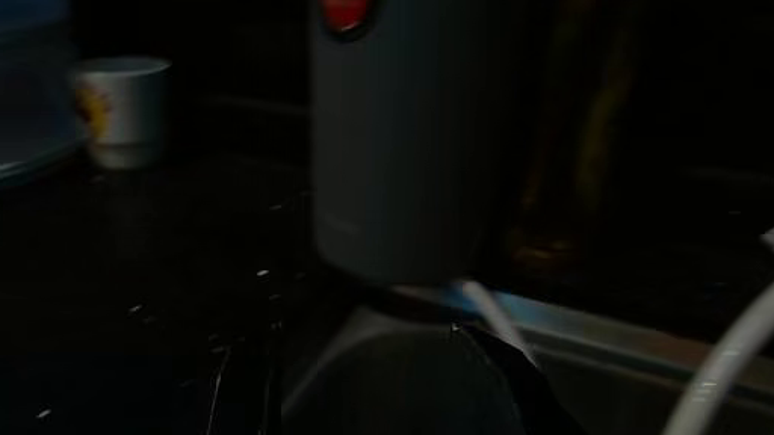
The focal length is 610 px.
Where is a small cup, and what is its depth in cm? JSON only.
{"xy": [121, 91], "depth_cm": 48.3}
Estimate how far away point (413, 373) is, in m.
0.37
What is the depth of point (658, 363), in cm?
33.2
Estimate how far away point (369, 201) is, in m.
0.34
